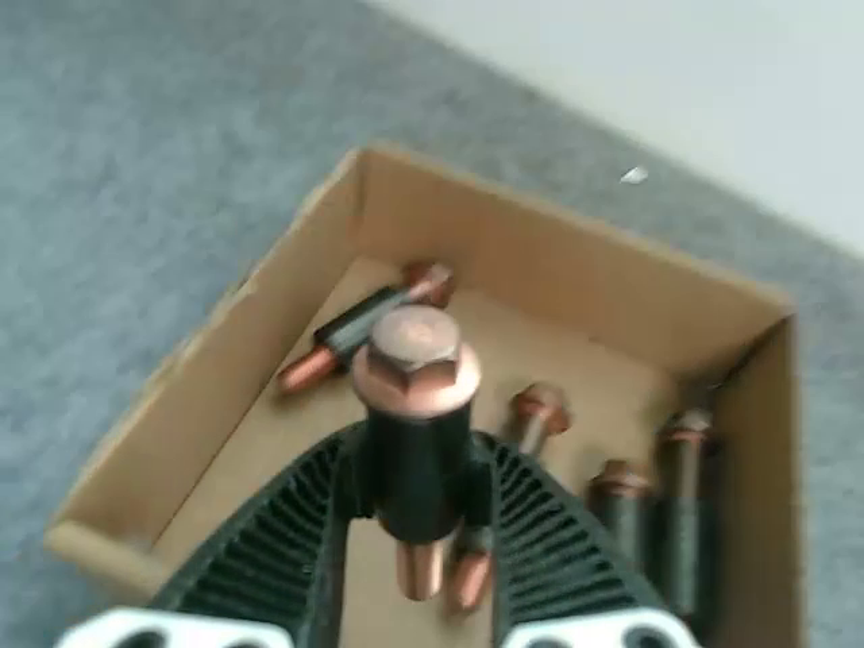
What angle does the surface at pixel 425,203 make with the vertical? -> 2°.
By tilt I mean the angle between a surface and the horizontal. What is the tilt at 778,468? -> 86°.
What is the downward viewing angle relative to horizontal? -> 50°.
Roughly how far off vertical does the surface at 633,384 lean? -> 87°.
